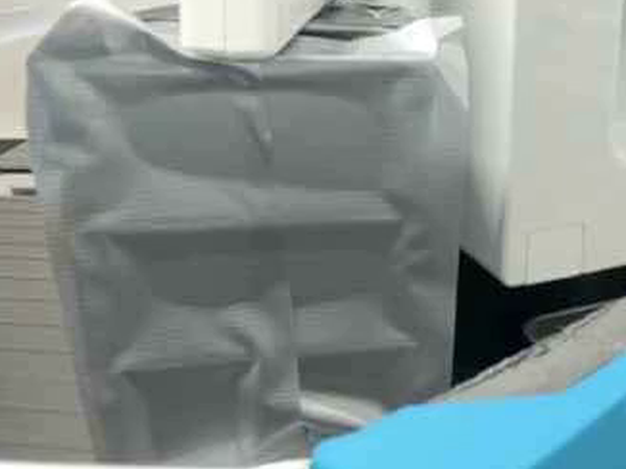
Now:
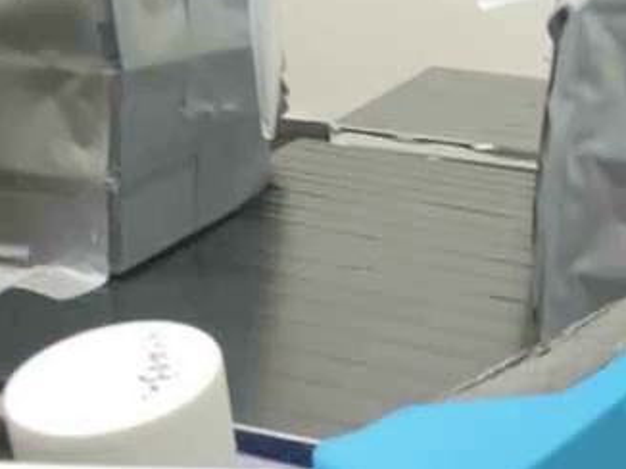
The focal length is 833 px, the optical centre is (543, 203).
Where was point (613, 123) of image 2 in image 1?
[122, 190]
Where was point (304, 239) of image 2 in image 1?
out of view
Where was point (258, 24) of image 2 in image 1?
out of view
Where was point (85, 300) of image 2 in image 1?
out of view
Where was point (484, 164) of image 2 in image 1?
hidden
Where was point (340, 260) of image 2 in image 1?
out of view
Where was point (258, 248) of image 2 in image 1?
out of view
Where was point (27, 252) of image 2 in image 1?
out of view
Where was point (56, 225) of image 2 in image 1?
out of view
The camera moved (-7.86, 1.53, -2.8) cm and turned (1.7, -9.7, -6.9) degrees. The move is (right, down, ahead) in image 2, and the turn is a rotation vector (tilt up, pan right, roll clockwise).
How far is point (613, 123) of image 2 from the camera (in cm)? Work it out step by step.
Same point in image 1: (122, 190)
Lens distortion: small
Corrected for the turn = (122, 190) rotated by (-1.7, 9.7, 6.9) degrees = (289, 176)
Disparity in x = 289 - 613 = -324 px
Pixels from centre = 289 - 543 = -254 px
Depth = (focal length · move right - pixels from centre · move ahead) / disparity = (833 · (-7.86) - (-254) · (-2.8)) / (-324) = (-6547.38 - 711.2) / (-324) = -7258.58 / (-324) = 22.4 cm
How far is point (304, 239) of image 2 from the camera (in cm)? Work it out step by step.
Same point in image 1: out of view, so can't triangulate
Depth by eye ≈ 33.5 cm
